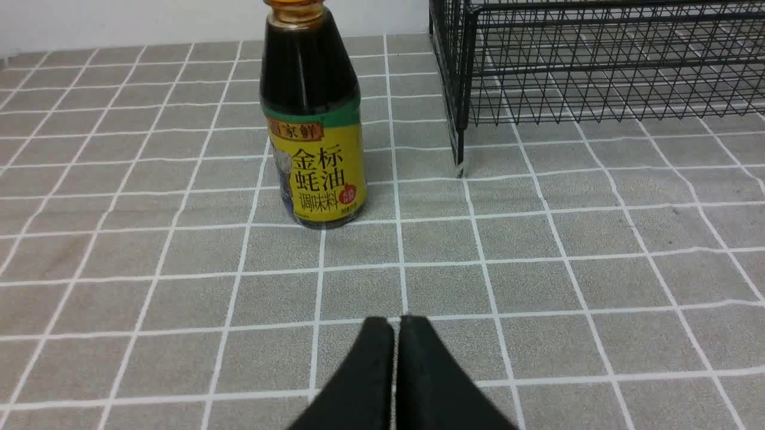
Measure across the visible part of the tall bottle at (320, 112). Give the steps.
Real span ≈ 5.2 cm
Edges: (266, 116), (358, 110)
Apparent span = √((358 - 266)² + (116 - 110)²) = 92 px
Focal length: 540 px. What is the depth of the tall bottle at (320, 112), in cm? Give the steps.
Depth = focal length · real span / apparent span = 540 · 5.2 / 92 = 30.5 cm
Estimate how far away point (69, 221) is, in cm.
36.3
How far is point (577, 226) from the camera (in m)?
0.348
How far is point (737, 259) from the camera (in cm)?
32.3
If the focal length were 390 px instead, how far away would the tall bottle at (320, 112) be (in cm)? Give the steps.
Depth = focal length · real span / apparent span = 390 · 5.2 / 92 = 22.0 cm
